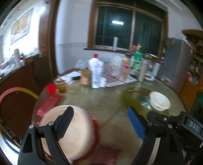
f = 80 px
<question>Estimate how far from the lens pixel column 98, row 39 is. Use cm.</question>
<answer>About 153.2cm.</answer>
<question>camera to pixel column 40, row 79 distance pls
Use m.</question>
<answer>About 1.017m.</answer>
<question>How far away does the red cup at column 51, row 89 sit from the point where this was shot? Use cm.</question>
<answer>About 40.3cm.</answer>
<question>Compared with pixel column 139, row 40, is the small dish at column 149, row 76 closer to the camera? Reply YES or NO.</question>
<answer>YES.</answer>
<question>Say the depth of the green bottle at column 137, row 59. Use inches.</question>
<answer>About 33.1in.</answer>
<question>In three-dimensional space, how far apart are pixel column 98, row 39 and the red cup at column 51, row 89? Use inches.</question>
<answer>About 61.5in.</answer>
